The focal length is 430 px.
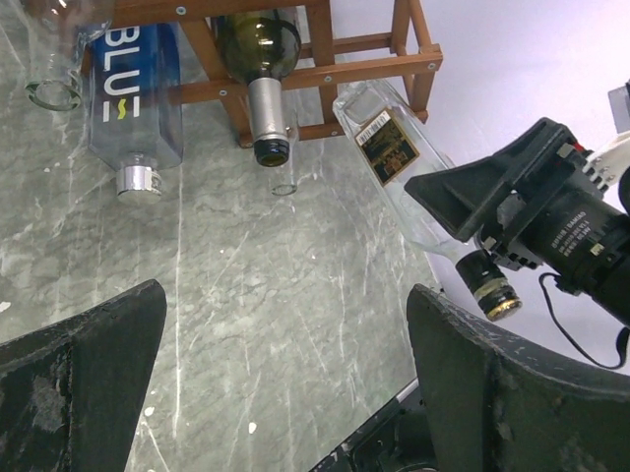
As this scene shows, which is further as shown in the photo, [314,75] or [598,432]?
[314,75]

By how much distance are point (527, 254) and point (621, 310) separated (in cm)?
7.4

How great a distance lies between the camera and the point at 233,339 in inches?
17.02

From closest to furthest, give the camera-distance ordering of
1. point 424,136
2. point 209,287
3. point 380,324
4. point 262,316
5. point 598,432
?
point 598,432
point 424,136
point 209,287
point 262,316
point 380,324

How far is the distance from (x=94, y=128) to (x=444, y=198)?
279mm

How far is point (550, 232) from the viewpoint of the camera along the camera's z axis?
0.295m

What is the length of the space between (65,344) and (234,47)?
32.0 centimetres

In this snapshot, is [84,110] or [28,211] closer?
[28,211]

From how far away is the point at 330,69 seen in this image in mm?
413

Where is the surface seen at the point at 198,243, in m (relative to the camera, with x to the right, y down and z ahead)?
(-0.122, 0.008, 0.440)

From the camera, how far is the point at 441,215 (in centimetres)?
33.7

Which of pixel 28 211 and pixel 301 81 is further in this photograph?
pixel 301 81

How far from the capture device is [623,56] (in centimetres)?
55.2

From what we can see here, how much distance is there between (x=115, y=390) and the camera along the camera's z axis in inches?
4.20

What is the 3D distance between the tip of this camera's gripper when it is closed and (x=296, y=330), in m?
0.355

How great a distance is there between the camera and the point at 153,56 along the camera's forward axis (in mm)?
343

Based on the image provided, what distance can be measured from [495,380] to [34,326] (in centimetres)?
34.8

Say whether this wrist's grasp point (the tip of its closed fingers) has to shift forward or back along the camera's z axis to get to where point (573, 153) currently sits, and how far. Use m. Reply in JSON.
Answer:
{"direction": "forward", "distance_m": 0.134}

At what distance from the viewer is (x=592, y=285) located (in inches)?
10.97

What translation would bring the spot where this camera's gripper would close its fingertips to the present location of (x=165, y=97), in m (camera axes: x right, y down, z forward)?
(-0.113, -0.133, 0.198)

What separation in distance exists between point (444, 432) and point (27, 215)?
361 millimetres

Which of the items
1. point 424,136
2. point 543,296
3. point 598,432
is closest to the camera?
point 598,432

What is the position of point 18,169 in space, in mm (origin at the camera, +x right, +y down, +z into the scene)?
(-249, -56, 346)

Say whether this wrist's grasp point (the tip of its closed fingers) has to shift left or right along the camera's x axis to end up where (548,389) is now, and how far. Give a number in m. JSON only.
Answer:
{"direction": "right", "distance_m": 0.046}

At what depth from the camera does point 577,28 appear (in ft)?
1.895

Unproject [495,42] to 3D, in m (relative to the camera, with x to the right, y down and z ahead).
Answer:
(0.272, -0.291, 0.646)

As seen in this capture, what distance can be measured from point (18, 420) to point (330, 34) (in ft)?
1.222
